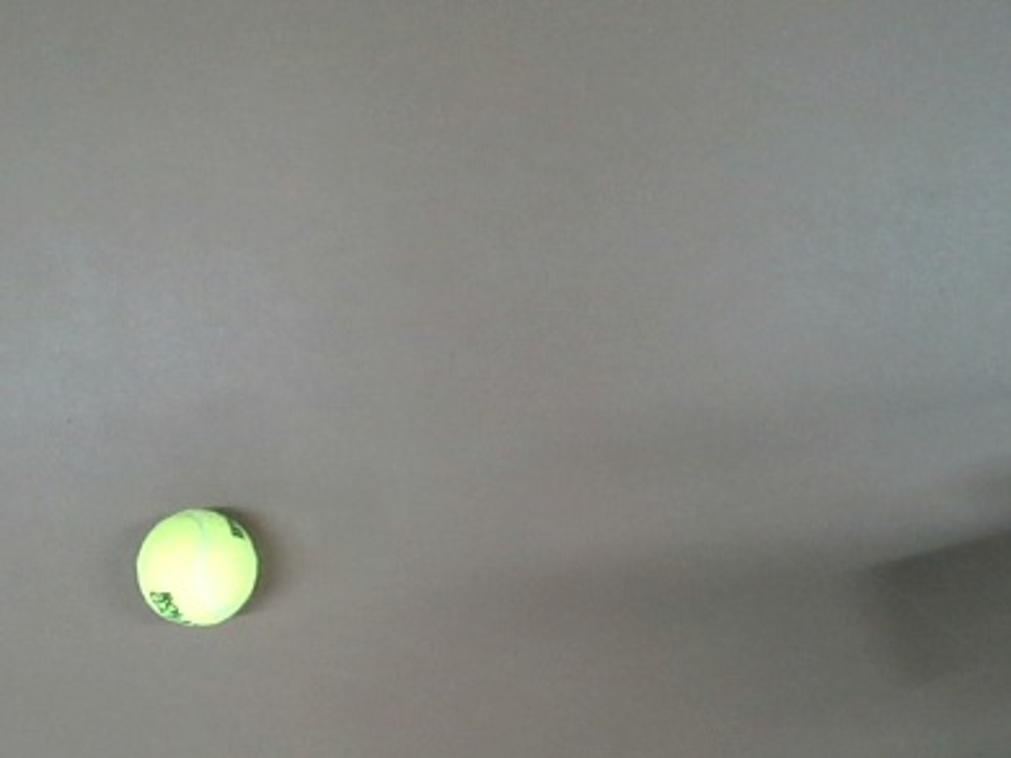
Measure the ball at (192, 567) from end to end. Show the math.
Physical size ≈ 6.8 cm
Edges: (138, 567), (257, 567)
Size in the image = 257 - 138 = 119 px
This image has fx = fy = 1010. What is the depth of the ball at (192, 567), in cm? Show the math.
Depth = focal length · physical size / size in the image = 1010 · 6.8 / 119 = 57.7 cm
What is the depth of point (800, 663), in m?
0.62
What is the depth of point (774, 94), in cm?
58.5
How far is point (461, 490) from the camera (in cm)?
61.2
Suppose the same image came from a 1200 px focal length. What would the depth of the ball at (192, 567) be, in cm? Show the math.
Depth = focal length · physical size / size in the image = 1200 · 6.8 / 119 = 68.6 cm
